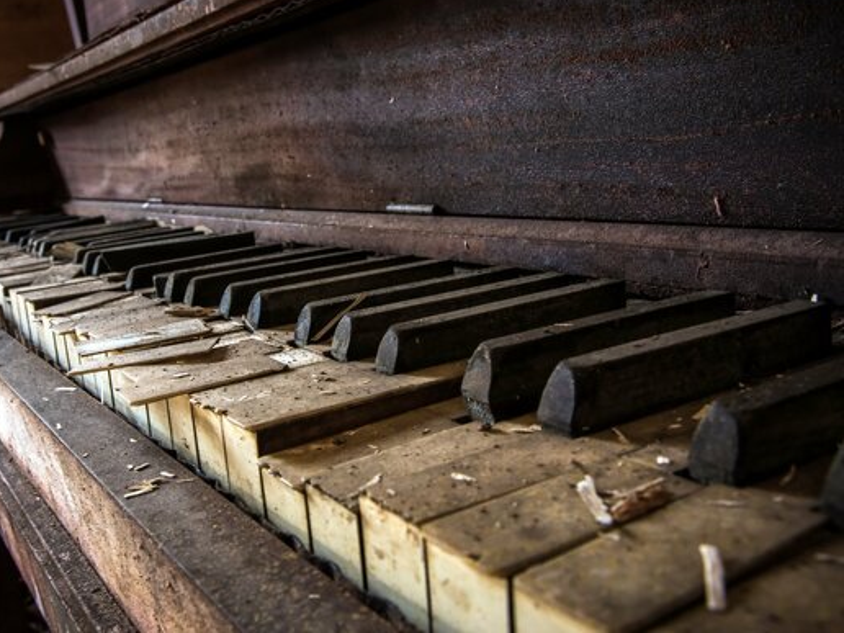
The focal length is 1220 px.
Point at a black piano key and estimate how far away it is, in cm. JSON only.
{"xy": [679, 367], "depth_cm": 29.3}
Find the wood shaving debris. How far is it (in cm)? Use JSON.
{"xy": [713, 578], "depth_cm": 21.1}
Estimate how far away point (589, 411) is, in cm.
27.9
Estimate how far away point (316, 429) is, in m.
0.306
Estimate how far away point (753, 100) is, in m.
0.354
